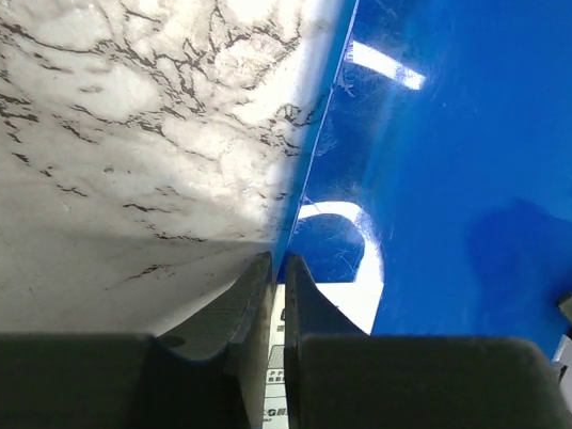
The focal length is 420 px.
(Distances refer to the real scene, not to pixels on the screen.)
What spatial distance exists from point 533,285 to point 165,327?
0.831 feet

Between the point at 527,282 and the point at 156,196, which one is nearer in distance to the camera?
the point at 156,196

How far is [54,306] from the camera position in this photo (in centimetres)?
11.3

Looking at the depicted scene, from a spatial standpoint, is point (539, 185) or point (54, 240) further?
point (539, 185)

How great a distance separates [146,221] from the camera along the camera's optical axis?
0.394 ft

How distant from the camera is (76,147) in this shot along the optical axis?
0.331ft

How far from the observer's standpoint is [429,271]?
0.711ft

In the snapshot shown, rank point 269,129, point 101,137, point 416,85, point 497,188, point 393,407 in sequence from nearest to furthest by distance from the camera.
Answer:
point 393,407 < point 101,137 < point 269,129 < point 416,85 < point 497,188

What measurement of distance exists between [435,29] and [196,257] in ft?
0.40

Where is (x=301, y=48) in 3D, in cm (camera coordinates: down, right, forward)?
(-5.2, 0.5, 13.0)

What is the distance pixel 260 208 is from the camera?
145mm

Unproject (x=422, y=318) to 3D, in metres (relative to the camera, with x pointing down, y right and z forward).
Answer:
(0.058, 0.075, 0.230)

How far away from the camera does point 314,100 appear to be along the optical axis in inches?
5.55

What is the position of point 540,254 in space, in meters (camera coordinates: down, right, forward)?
(0.027, 0.169, 0.271)

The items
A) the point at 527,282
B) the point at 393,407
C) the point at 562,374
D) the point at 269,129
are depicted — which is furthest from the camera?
the point at 562,374

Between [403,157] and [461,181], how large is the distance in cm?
4.6

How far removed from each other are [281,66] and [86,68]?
56 mm

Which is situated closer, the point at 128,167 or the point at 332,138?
the point at 128,167

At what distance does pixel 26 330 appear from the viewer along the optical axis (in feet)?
0.36

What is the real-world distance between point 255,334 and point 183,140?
2.24 inches

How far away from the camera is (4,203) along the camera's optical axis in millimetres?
96

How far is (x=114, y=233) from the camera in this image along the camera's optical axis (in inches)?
4.54
